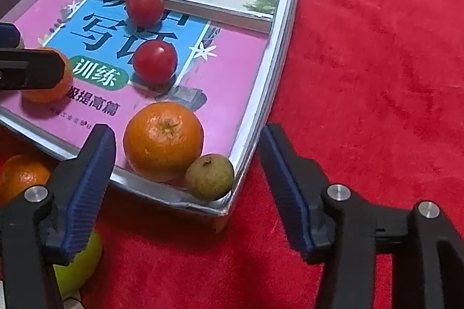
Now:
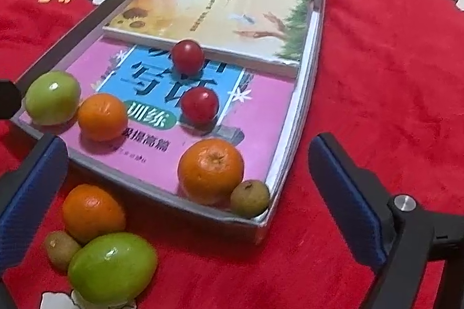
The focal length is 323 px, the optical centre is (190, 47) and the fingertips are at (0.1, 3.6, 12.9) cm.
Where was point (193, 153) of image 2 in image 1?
[141, 120]
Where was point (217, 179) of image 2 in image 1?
[169, 153]
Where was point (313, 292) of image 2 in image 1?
[287, 290]
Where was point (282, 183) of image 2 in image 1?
[249, 159]
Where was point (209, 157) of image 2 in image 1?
[160, 126]
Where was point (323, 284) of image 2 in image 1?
[299, 281]
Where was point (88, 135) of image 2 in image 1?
[27, 97]
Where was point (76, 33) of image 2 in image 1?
out of view
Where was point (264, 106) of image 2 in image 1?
[231, 65]
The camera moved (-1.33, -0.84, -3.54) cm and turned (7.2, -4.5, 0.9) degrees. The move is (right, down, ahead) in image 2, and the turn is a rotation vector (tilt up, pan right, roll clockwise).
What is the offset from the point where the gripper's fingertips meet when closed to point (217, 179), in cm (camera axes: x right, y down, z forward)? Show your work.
Match in image 1: (169, 153)
Lens distortion: too large to triangulate
Estimated depth ≈ 17.3 cm
Right of the camera ≈ 1.6 cm
Down from the camera ≈ 7.6 cm
Offset = (right, down, depth) - fingertips = (1.6, 7.6, 17.3) - (0.1, 3.6, 12.9) = (1.5, 4.0, 4.4) cm
Would the fingertips close on that exact spot? no
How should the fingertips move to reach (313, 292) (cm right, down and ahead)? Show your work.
Match in image 1: (287, 290)
Lens distortion: too large to triangulate
Estimated depth ≈ 13.3 cm
Right of the camera ≈ 7.0 cm
Down from the camera ≈ 13.9 cm
Offset = (right, down, depth) - fingertips = (7.0, 13.9, 13.3) - (0.1, 3.6, 12.9) = (6.9, 10.3, 0.4) cm
Would the fingertips close on that exact spot? no
